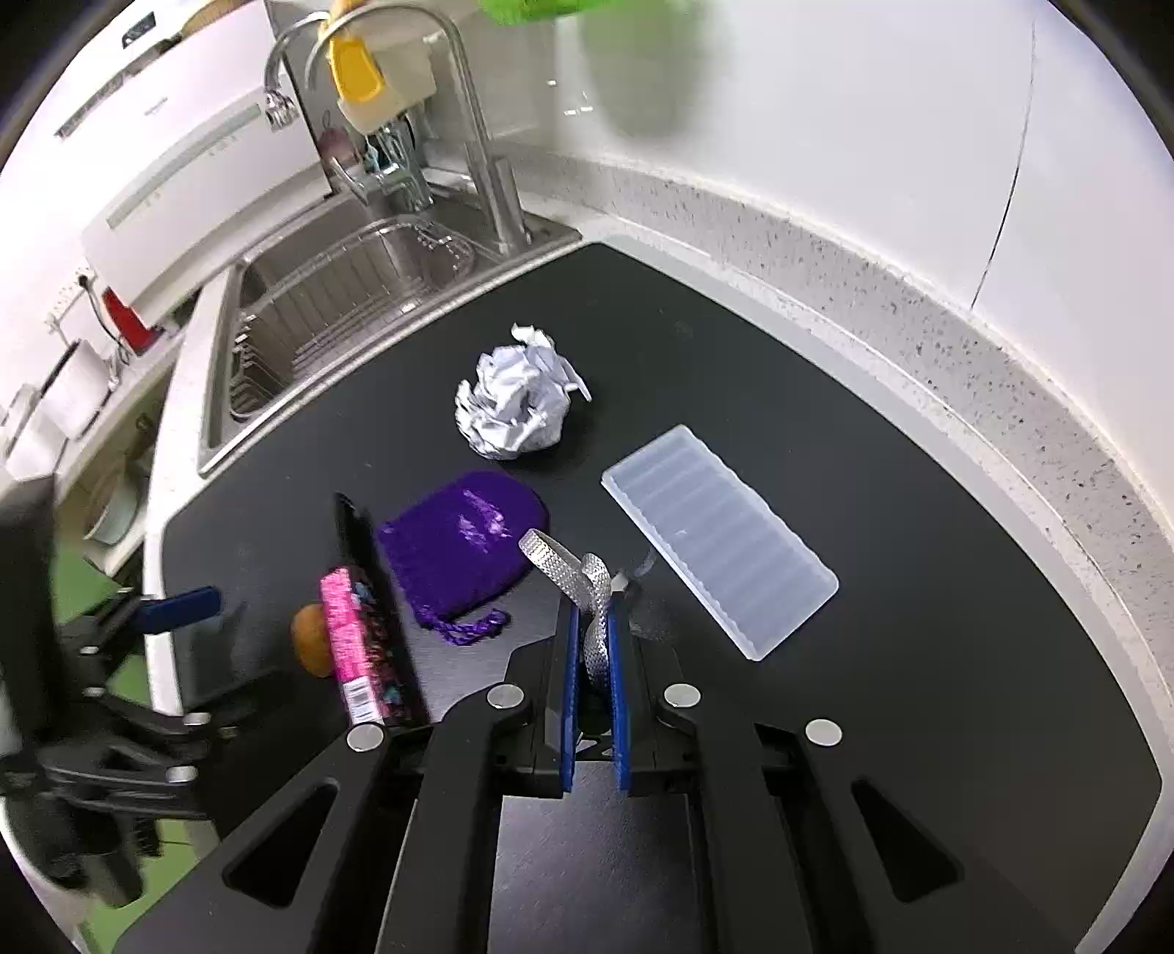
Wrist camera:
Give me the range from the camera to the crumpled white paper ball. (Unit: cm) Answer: 19.9 cm
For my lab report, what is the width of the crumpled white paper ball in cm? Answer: 6.4 cm
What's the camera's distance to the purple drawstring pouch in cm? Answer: 20.1 cm
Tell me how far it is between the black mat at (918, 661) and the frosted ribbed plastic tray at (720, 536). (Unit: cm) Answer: 10.9 cm
